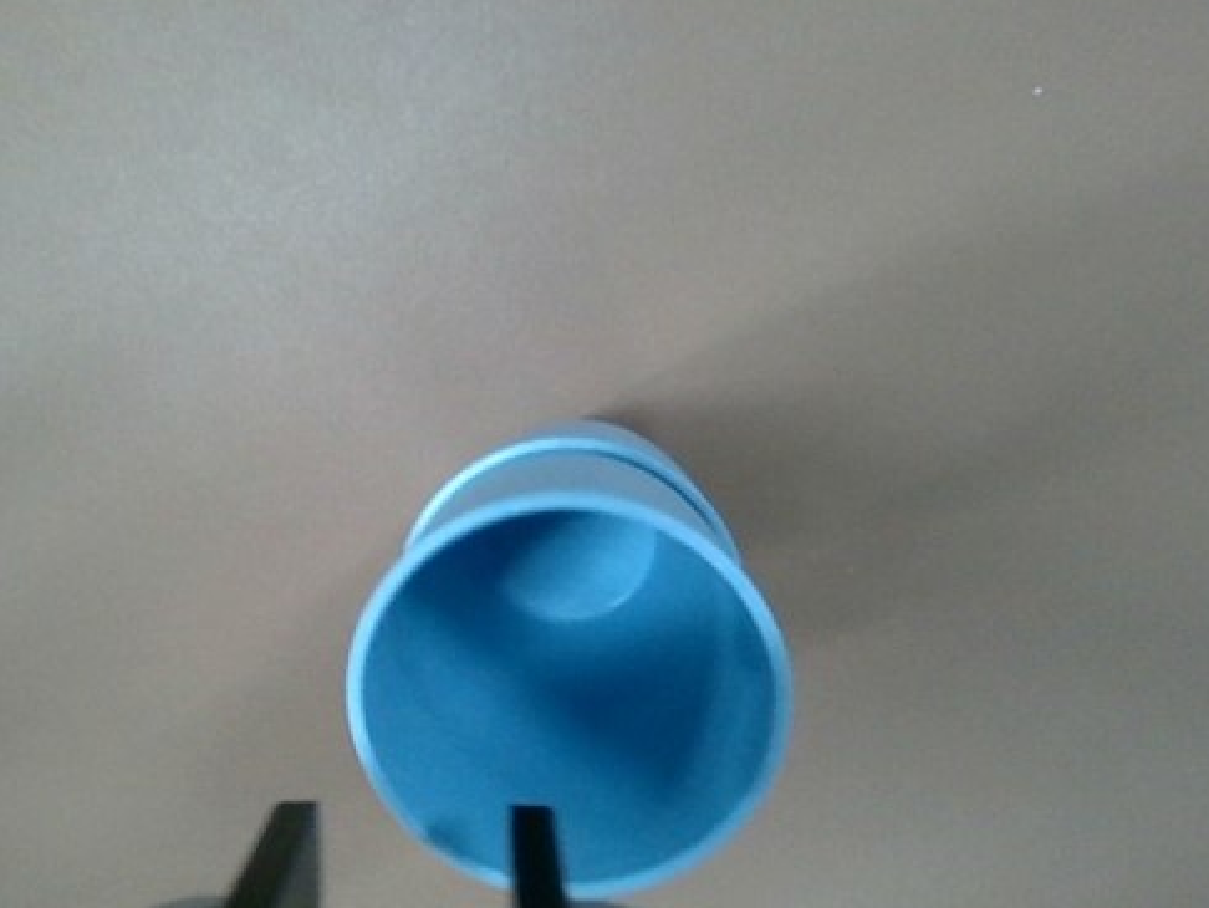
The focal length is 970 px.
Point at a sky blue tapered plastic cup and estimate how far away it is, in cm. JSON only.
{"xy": [570, 648], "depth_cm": 30.0}
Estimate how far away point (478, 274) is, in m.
0.30
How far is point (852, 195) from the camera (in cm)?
28.8
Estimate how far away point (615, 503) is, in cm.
17.9
